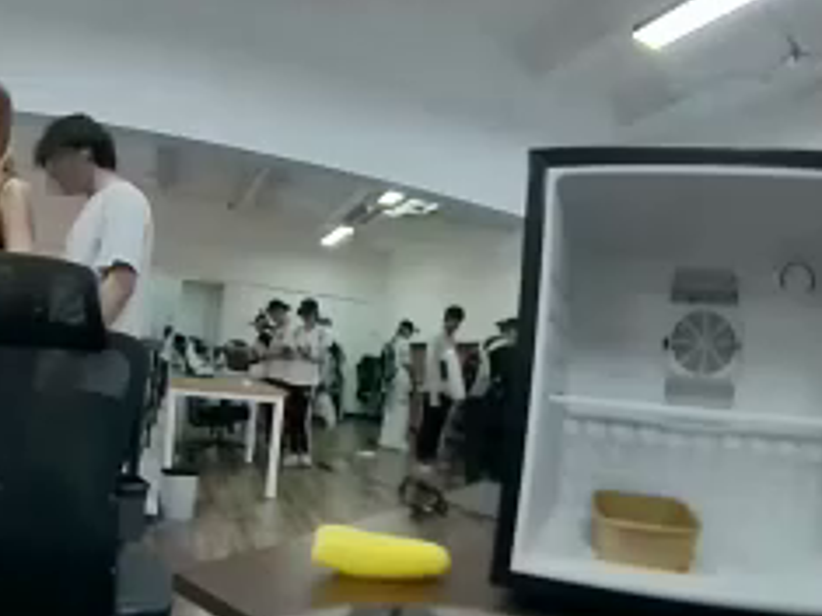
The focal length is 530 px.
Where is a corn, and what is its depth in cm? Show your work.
Pixel: (376, 558)
Edges: (317, 544), (447, 570)
Span in the image = sqrt((447 - 317)^2 + (570 - 544)^2) = 133 px
Real span ≈ 15.5 cm
Depth = focal length * real span / span in the image = 530 * 15.5 / 133 = 61.8 cm
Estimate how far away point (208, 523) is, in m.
2.768
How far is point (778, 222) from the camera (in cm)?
52.1
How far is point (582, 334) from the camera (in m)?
0.695
